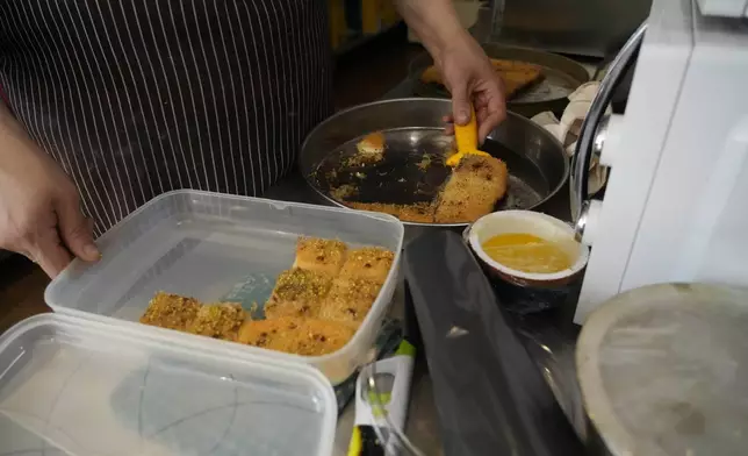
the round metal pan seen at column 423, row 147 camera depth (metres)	1.171
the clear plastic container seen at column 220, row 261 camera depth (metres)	0.933
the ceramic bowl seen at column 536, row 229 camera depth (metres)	0.881
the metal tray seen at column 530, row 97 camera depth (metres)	1.351
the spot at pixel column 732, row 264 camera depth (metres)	0.777
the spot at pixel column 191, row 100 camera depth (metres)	1.062
